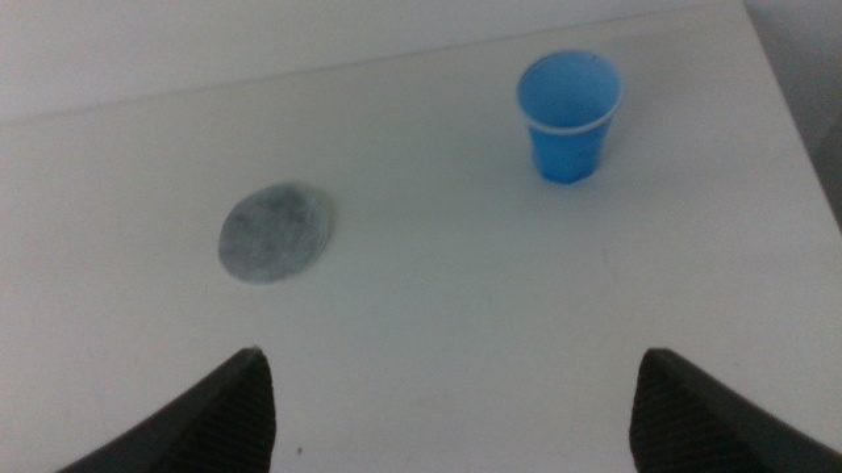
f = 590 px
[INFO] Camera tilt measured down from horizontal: 56°
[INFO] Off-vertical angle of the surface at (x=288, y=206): 88°
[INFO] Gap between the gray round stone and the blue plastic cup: 163mm
